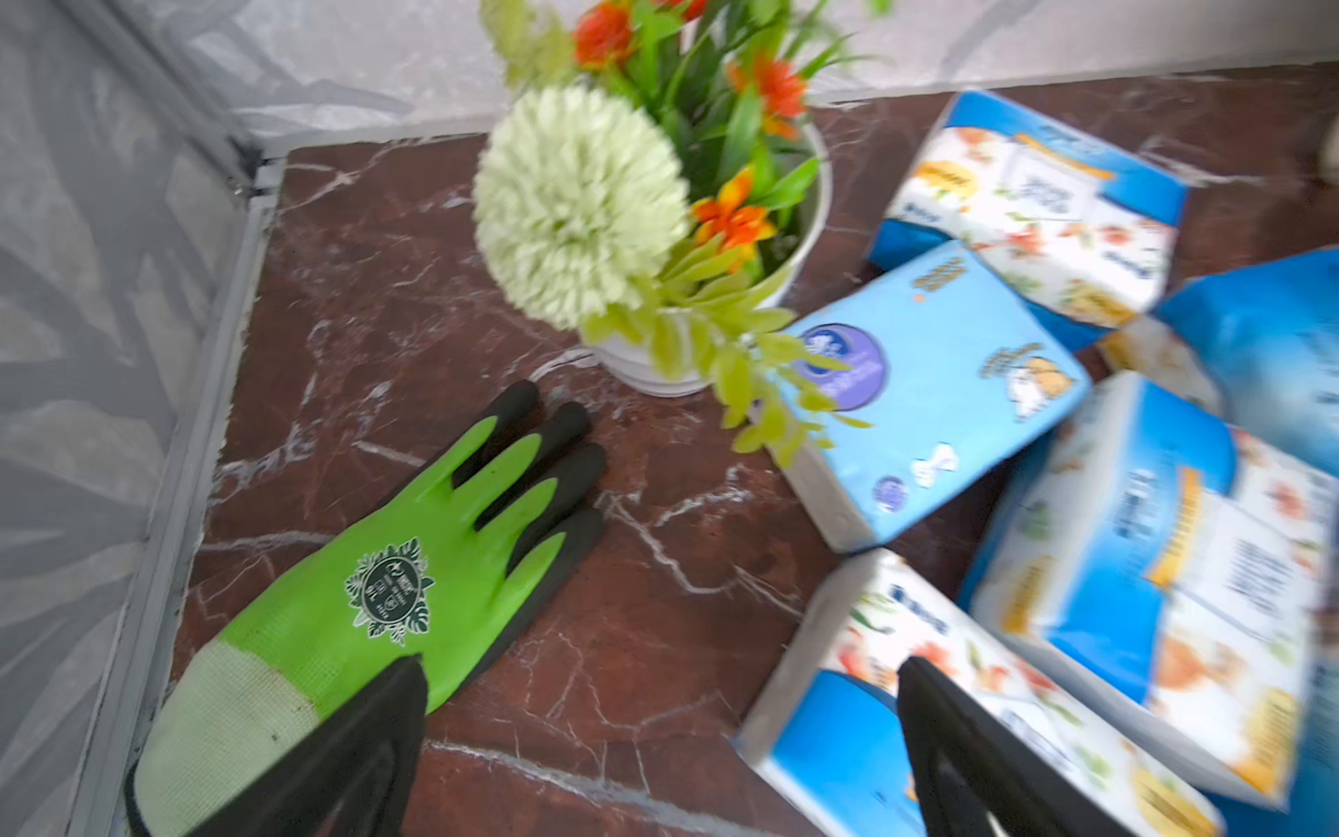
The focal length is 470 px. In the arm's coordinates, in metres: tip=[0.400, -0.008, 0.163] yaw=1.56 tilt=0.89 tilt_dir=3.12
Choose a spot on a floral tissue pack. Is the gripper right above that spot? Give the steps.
Floral tissue pack: at (1067, 213)
Spot straight below the gripper: (665, 657)
Gap right in the picture ~ 0.210 m
Gap up in the picture ~ 0.195 m
Picture right, in the arm's axes = (cos(yaw), sin(yaw)) = (cos(1.56), sin(1.56)) = (0.011, 1.000)
Picture up, in the arm's axes = (-sin(yaw), cos(yaw)) = (-1.000, 0.011)
Move = gap right * picture right + gap up * picture up = 0.210 * (0.011, 1.000) + 0.195 * (-1.000, 0.011) = (-0.193, 0.212) m
Target = tip + move = (0.400, -0.008) + (-0.193, 0.212) = (0.207, 0.204) m
Distance to move = sqrt((-0.193)**2 + 0.212**2) = 0.287 m
Lined up (within 0.02 m)? 0.287 >= 0.02, so no
